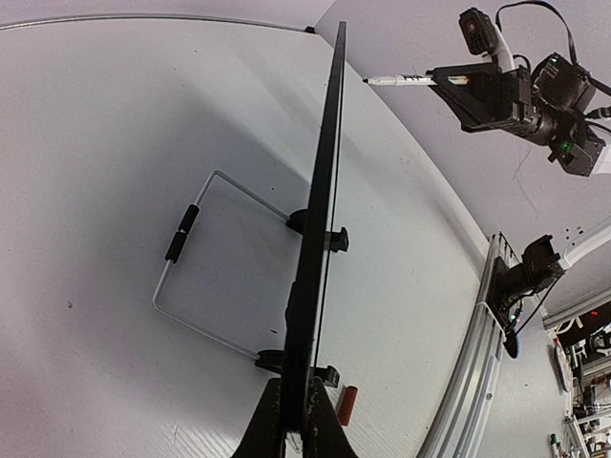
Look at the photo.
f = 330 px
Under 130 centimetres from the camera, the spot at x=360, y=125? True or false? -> True
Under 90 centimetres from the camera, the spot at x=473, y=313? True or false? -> True
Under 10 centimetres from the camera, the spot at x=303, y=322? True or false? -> True
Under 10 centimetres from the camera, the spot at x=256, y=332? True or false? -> False
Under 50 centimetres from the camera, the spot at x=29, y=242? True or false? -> True
